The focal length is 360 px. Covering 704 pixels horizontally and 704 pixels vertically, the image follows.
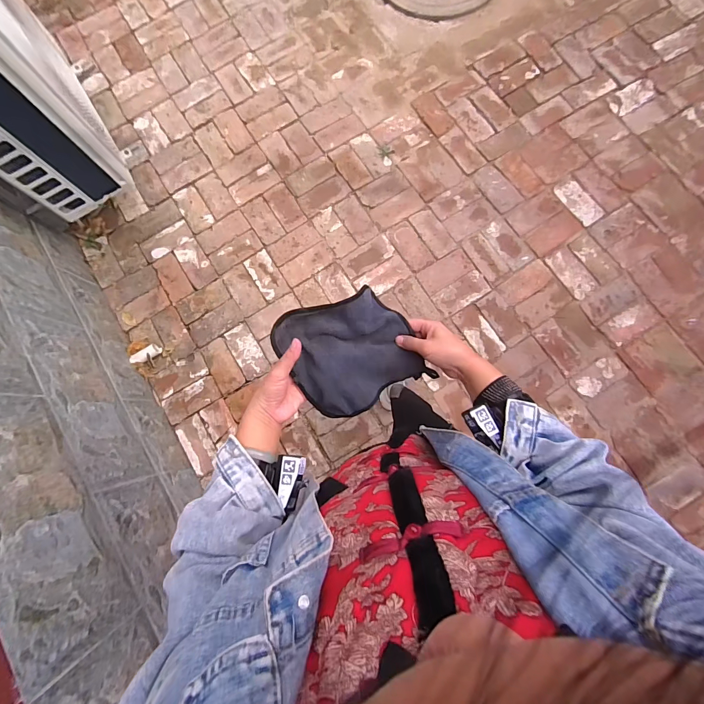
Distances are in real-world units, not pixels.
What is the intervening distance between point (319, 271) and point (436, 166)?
0.765m

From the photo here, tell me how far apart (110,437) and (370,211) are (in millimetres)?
1355

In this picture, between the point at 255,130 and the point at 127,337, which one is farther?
the point at 255,130

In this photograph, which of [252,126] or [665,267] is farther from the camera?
[252,126]

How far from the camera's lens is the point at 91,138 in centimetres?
119.3

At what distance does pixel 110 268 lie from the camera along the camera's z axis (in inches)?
63.32

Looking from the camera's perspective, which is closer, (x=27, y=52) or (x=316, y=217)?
(x=27, y=52)

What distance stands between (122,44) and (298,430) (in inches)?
87.40

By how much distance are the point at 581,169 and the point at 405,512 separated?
6.546 feet

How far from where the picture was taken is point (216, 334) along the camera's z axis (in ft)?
5.106

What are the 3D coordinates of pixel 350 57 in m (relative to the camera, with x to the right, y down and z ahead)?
(-0.009, -1.512, 1.823)

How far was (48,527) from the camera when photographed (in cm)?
77.7

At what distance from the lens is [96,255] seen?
163.2cm

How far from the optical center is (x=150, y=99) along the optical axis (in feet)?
5.887

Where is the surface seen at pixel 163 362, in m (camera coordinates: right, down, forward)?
(-0.815, 0.046, 1.536)

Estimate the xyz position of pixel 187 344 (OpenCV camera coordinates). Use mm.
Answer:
(-720, -31, 1552)

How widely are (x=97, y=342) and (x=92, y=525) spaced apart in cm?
72.9

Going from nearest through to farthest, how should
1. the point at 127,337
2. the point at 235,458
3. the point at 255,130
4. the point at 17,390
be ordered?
the point at 235,458 < the point at 17,390 < the point at 127,337 < the point at 255,130

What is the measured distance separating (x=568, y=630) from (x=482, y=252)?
61.83 inches

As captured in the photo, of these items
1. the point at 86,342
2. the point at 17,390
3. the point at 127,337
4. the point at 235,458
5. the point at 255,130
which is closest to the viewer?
the point at 235,458

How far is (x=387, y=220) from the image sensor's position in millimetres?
1624

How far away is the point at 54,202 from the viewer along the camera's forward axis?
1.272 metres

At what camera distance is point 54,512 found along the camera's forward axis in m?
0.809
